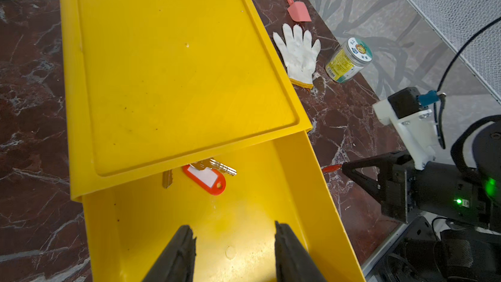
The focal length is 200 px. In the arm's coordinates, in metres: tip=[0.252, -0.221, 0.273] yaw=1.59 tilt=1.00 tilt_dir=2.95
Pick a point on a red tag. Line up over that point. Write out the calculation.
Red tag: at (206, 180)
Going straight down, the gripper lands at: (214, 235)
Offset right in the picture ≈ 0.004 m
Offset up in the picture ≈ 0.047 m
Picture right, in the arm's axes = (cos(yaw), sin(yaw)) = (cos(1.59), sin(1.59)) = (-0.019, 1.000)
Picture up, in the arm's axes = (-sin(yaw), cos(yaw)) = (-1.000, -0.019)
Move = offset right × picture right + offset up × picture up = 0.004 × (-0.019, 1.000) + 0.047 × (-1.000, -0.019) = (-0.047, 0.003) m
Goal = tip + move = (0.252, -0.221) + (-0.047, 0.003) = (0.205, -0.218) m
Length of the move = √((-0.047)² + 0.003²) = 0.047 m
Lined up before the move (within 0.02 m)? 0.047 ≥ 0.02, so no
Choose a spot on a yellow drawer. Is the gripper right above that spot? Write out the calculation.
Yellow drawer: at (165, 222)
Going straight down, the gripper lands at: (214, 235)
Offset right in the picture ≈ -0.030 m
Offset up in the picture ≈ 0.011 m
Picture right, in the arm's axes = (cos(yaw), sin(yaw)) = (cos(1.59), sin(1.59)) = (-0.019, 1.000)
Picture up, in the arm's axes = (-sin(yaw), cos(yaw)) = (-1.000, -0.019)
Move = offset right × picture right + offset up × picture up = -0.030 × (-0.019, 1.000) + 0.011 × (-1.000, -0.019) = (-0.010, -0.030) m
Goal = tip + move = (0.252, -0.221) + (-0.010, -0.030) = (0.242, -0.251) m
Length of the move = √((-0.010)² + (-0.030)²) = 0.032 m
Lined up (within 0.02 m)? 0.032 ≥ 0.02, so no
